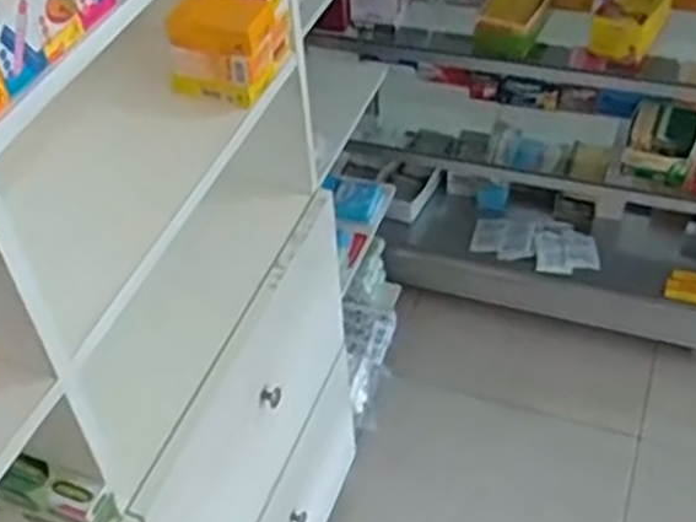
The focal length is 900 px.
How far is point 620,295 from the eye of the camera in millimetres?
1746

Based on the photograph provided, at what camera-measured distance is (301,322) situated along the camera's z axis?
118.2cm

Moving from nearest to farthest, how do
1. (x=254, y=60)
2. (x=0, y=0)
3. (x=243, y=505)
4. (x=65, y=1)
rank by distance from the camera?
1. (x=0, y=0)
2. (x=65, y=1)
3. (x=254, y=60)
4. (x=243, y=505)

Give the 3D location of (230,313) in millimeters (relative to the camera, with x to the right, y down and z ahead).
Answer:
(-139, 62, 1056)

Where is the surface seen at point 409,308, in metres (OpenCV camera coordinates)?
(0.124, 0.098, 1.850)

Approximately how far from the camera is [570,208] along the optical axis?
74.39 inches

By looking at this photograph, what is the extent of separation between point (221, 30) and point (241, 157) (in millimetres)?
235

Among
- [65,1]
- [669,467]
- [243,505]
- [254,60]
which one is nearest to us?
[65,1]

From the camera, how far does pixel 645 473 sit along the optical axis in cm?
170.8

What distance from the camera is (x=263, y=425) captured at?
1.12 m

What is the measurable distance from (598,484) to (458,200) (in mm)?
646

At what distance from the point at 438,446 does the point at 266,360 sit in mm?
695

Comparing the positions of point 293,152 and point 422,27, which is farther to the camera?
point 422,27

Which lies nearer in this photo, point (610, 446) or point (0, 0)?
point (0, 0)

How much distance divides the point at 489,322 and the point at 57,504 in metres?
1.19

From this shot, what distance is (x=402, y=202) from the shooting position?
6.183ft

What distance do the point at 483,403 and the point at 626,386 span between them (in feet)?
0.90

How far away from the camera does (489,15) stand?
1.50 m

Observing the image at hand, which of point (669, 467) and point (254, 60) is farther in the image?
point (669, 467)

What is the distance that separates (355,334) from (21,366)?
3.277 ft

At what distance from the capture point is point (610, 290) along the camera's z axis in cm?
174.5

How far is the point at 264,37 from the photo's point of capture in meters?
0.94

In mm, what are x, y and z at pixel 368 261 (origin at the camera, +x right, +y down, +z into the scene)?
(40, 0, 1791)
